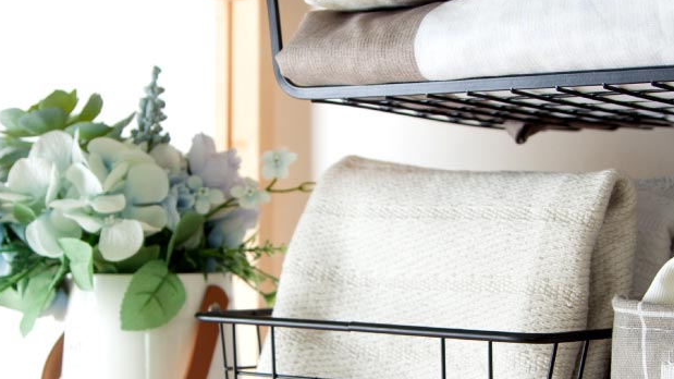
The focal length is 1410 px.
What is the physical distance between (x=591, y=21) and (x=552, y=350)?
7.4 inches

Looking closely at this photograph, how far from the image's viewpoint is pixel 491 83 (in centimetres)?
82

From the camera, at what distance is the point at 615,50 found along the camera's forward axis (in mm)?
761

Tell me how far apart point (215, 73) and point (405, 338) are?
1.80 ft

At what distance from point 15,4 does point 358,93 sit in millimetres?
714

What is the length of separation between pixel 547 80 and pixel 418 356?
0.20m

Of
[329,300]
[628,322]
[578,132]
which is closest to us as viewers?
[628,322]

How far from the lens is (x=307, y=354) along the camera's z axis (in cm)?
92

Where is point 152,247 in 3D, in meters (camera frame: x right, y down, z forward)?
(-0.13, 0.04, 1.03)

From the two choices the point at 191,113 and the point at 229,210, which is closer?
the point at 229,210

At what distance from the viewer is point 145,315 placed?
99cm

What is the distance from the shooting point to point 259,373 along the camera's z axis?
91cm

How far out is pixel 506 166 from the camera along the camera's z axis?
121cm

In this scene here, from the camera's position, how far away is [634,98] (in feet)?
2.95

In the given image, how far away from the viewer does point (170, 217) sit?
3.35ft

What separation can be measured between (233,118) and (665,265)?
25.4 inches

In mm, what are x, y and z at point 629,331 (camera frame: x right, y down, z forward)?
(158, 77, 765)

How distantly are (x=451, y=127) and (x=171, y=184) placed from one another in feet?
1.01

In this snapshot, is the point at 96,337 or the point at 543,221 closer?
the point at 543,221

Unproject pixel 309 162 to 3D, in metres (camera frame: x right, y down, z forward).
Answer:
(-0.03, -0.03, 1.36)

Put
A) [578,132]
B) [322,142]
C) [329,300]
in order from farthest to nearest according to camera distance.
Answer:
1. [322,142]
2. [578,132]
3. [329,300]

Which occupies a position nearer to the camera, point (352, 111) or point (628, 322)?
point (628, 322)

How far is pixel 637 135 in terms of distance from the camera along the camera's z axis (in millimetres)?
1125
